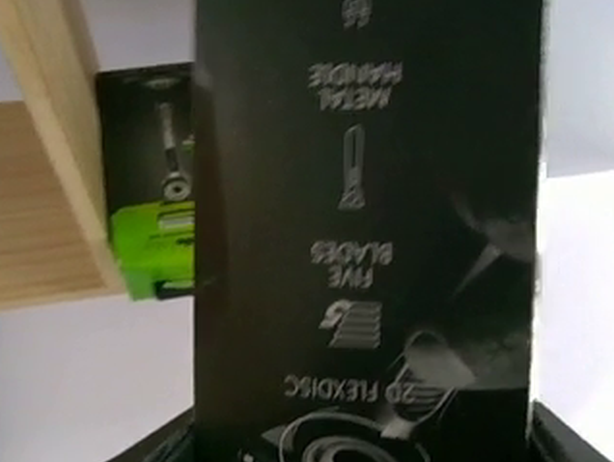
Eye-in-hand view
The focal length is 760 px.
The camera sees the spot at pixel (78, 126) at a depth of 51.9 centimeters.
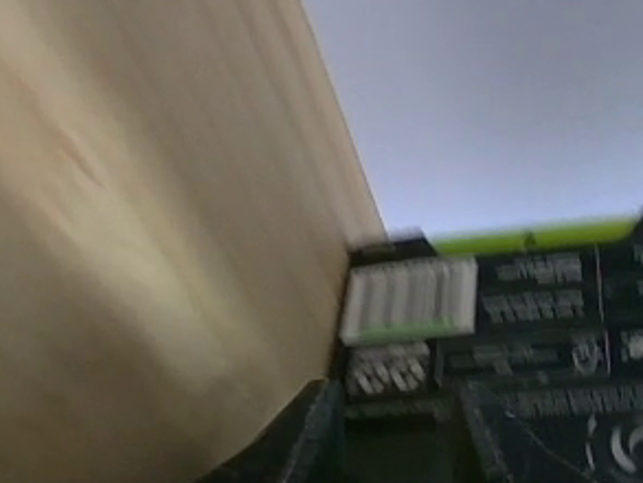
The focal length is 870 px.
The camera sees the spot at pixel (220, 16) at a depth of 16.1 centimeters.
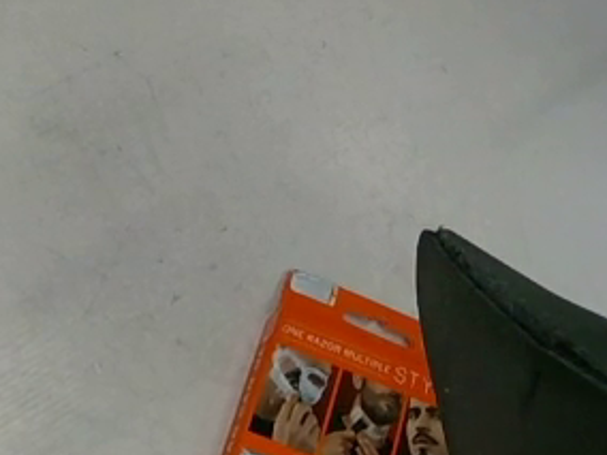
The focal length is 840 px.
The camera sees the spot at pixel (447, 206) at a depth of 45.3 centimeters.
